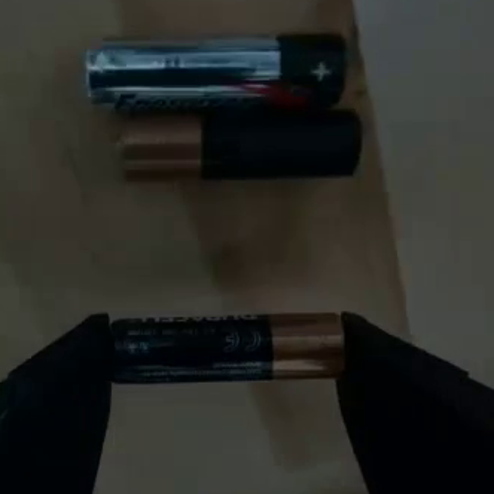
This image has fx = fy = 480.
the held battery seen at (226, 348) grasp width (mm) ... 12
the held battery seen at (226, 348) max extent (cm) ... 4.4
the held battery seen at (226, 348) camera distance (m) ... 0.090
